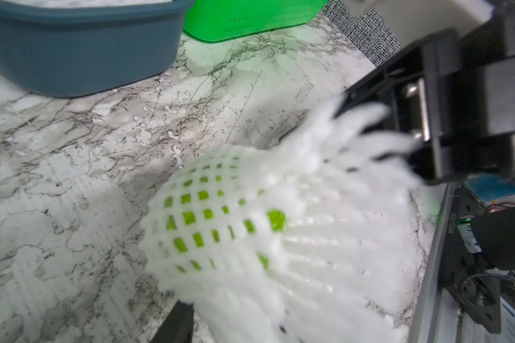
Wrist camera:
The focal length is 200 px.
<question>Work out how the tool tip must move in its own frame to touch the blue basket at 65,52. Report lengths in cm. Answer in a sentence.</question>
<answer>The gripper-frame move from the fingertips to the blue basket at 65,52 is 9.9 centimeters to the left, 9.9 centimeters up and 7.9 centimeters forward.</answer>
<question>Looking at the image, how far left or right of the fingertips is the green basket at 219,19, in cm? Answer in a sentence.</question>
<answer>The side offset from the fingertips to the green basket at 219,19 works out to 1.2 centimeters to the left.</answer>
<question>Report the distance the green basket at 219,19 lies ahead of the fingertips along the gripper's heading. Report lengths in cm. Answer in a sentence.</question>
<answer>Projected onto the approach axis, the distance from the fingertips to the green basket at 219,19 comes to 20.5 centimeters.</answer>
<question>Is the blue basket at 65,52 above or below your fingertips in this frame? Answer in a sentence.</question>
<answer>In the frame, the blue basket at 65,52 is above the fingertips.</answer>
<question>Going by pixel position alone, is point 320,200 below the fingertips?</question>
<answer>No.</answer>
